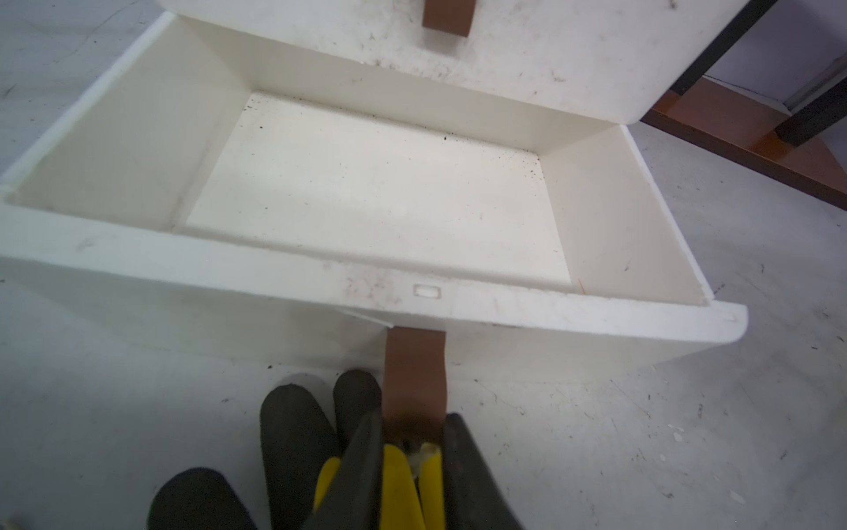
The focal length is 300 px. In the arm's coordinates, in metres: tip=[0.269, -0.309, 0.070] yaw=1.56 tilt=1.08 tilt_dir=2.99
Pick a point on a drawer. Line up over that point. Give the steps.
Drawer: at (269, 199)
Where the gripper would land: (417, 429)
Gap right in the picture: about -0.079 m
Gap up in the picture: about 0.114 m
Picture right, in the arm's axes = (cos(yaw), sin(yaw)) = (cos(1.56), sin(1.56)) = (0.011, 1.000)
Picture up, in the arm's axes = (-sin(yaw), cos(yaw)) = (-1.000, 0.011)
Move = gap right * picture right + gap up * picture up = -0.079 * (0.011, 1.000) + 0.114 * (-1.000, 0.011) = (-0.115, -0.078) m
New position = tip + move = (0.269, -0.309) + (-0.115, -0.078) = (0.154, -0.387) m
Distance to move = sqrt((-0.115)^2 + (-0.078)^2) = 0.139 m
Lined up before moving (within 0.02 m)? 0.139 >= 0.02, so no
